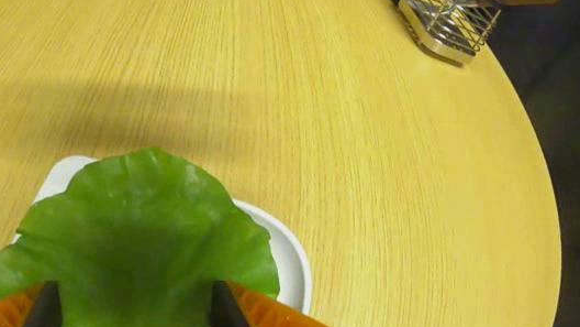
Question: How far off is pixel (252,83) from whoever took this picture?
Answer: around 24.2 centimetres

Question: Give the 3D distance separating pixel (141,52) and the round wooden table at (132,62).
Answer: around 1.3 centimetres

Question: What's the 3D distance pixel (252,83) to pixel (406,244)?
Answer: around 15.9 centimetres

